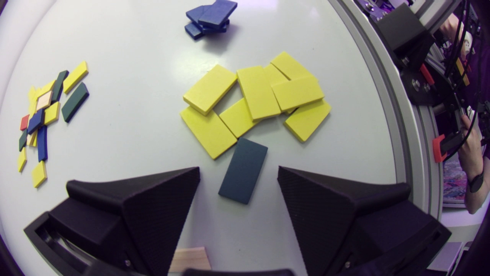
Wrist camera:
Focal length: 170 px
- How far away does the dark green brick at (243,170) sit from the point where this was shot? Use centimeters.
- Approx. 11.4 centimeters
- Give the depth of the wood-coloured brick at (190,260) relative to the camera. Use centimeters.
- Approx. 9.2 centimeters
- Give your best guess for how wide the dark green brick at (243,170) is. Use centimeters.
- Approx. 2.1 centimeters
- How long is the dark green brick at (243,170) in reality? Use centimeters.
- Approx. 4.2 centimeters
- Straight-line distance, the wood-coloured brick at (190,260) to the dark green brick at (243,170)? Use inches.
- Approx. 3.0 inches
